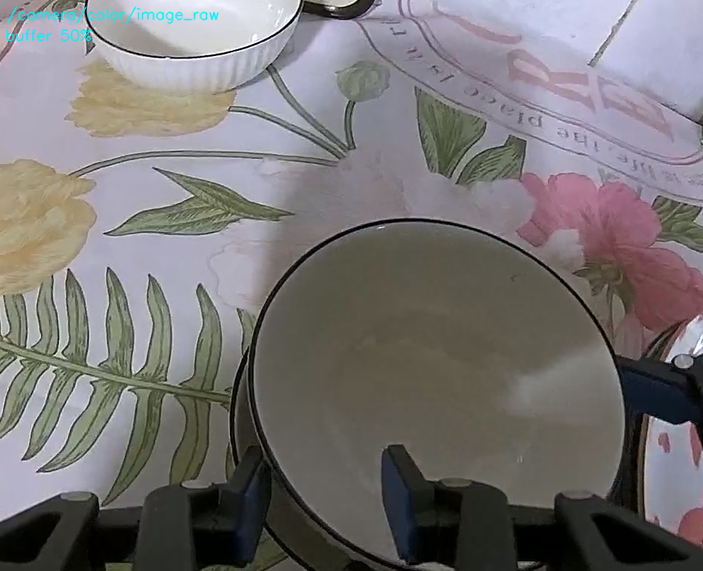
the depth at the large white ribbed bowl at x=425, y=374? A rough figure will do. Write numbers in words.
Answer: eighteen centimetres
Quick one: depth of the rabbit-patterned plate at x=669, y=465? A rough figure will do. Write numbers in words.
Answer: twenty-four centimetres
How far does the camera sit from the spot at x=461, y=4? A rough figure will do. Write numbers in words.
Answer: forty centimetres
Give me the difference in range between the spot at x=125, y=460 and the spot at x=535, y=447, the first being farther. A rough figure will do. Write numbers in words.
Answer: four centimetres
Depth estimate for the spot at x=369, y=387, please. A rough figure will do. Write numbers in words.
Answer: seventeen centimetres
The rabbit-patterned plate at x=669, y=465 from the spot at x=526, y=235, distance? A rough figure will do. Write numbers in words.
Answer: fifteen centimetres
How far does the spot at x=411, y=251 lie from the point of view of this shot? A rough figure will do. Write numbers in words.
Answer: eighteen centimetres
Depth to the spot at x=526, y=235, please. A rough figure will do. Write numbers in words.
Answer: thirty-one centimetres
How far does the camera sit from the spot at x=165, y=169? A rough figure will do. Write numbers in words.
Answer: twenty-eight centimetres
